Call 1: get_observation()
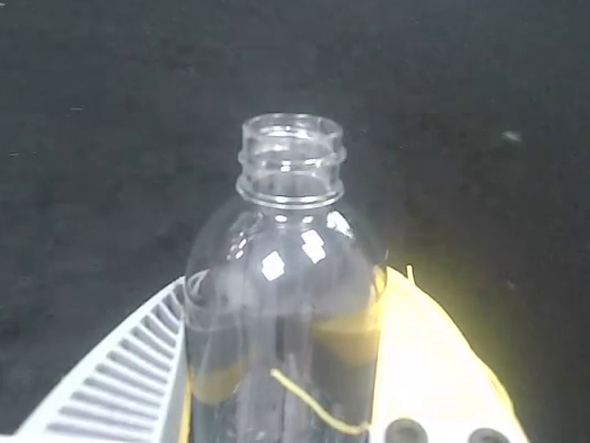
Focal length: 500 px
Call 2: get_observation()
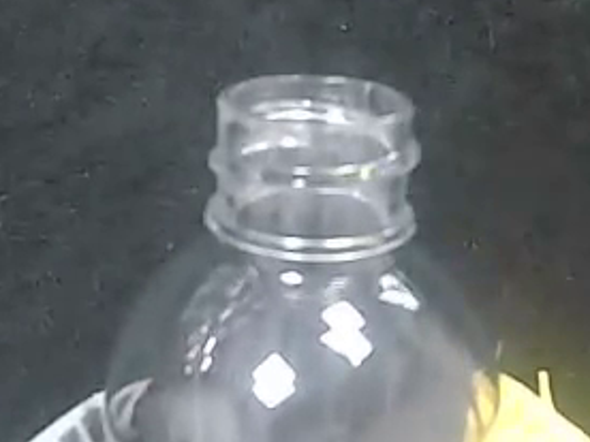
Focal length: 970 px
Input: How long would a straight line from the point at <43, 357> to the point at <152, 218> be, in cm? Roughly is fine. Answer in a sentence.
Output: They're about 4 centimetres apart.
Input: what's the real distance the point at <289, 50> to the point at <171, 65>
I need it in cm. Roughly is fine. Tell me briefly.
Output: 3 centimetres or so.
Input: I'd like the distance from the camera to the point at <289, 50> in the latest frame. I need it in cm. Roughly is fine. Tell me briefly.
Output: Maybe 24 centimetres.
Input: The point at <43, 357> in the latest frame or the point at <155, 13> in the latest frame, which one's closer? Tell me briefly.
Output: the point at <43, 357> in the latest frame
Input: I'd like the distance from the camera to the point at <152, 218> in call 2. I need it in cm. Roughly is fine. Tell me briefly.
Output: About 21 centimetres.
